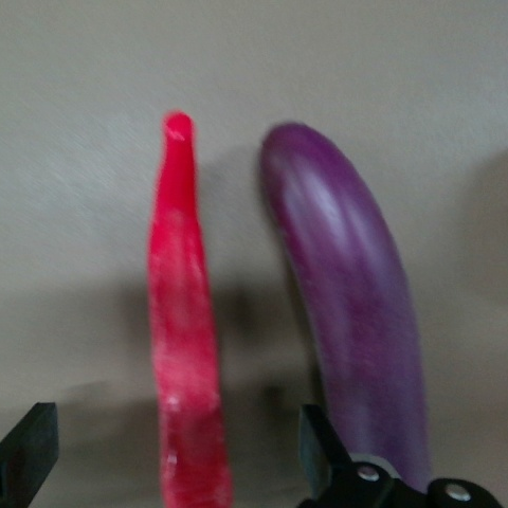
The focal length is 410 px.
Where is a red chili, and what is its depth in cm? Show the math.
Position in the image: (194, 457)
Endpoints: (150, 315), (210, 309)
Span in the image = sqrt((210 - 150)^2 + (315 - 309)^2) = 60 px
Real span: about 2.4 cm
Depth = focal length * real span / span in the image = 410 * 2.4 / 60 = 16.4 cm
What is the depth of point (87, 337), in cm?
17.6
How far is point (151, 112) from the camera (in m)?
0.174
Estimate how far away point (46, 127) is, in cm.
17.1
